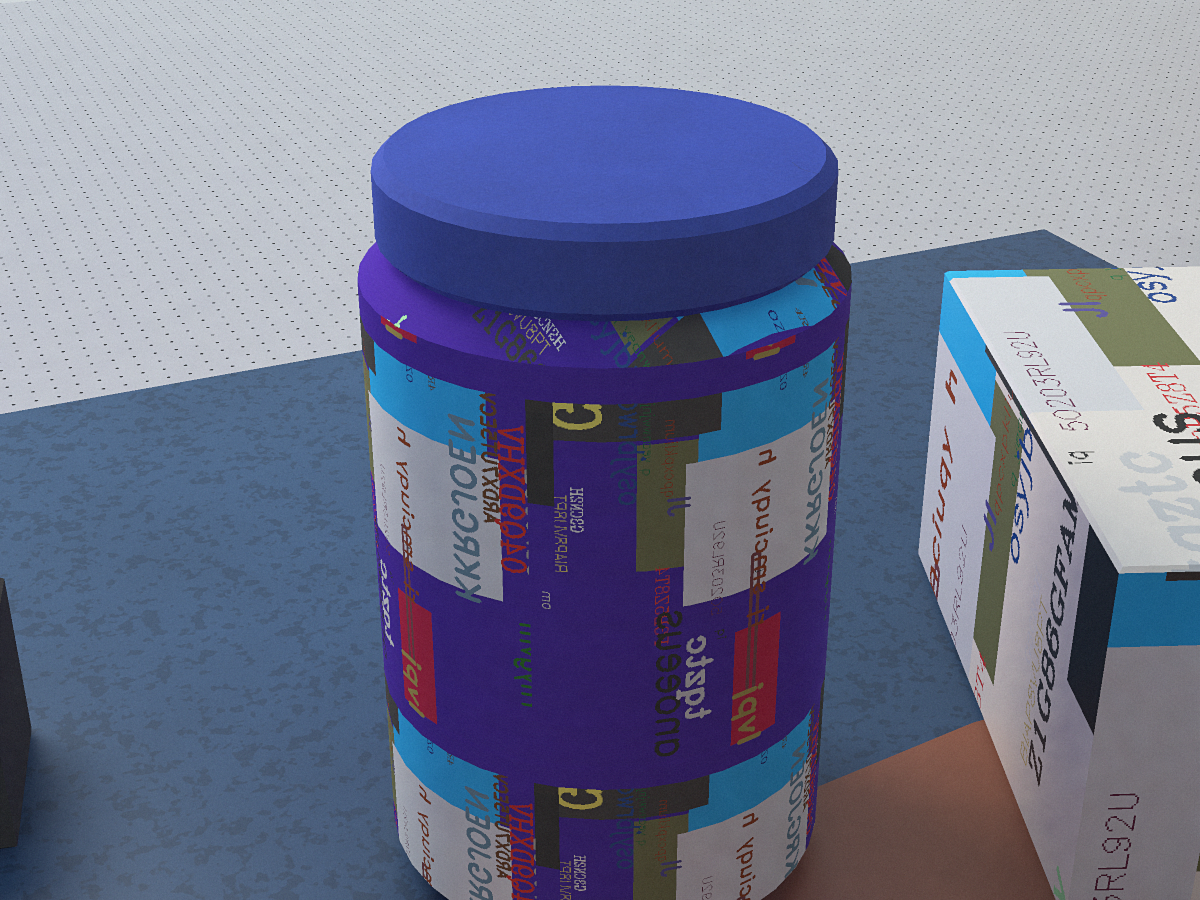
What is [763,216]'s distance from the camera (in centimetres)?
25.7

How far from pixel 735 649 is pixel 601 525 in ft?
0.113

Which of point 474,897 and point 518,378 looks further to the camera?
point 474,897

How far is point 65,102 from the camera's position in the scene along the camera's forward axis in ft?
11.760

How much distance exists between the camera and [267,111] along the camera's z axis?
3.527 metres

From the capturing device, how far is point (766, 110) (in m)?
0.299

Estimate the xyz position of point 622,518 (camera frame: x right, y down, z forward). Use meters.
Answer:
(0.003, 0.010, 0.267)

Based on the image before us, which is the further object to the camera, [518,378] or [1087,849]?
[1087,849]

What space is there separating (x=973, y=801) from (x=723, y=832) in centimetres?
7.1

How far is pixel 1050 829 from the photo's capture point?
0.325m

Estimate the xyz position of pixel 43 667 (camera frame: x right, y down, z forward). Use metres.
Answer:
(-0.122, 0.048, 0.390)

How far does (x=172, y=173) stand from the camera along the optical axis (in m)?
3.189

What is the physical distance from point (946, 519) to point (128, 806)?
0.611 feet

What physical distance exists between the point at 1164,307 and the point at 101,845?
242mm

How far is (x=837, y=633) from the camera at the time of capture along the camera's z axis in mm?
402

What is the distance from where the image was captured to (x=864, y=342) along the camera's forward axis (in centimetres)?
54.5

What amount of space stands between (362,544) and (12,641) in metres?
0.102

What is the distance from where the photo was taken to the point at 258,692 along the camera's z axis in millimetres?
382

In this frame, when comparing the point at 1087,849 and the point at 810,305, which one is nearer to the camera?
the point at 810,305

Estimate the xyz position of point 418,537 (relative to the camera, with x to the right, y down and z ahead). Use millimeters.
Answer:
(-29, 14, 283)

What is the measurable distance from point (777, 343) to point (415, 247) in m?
0.055
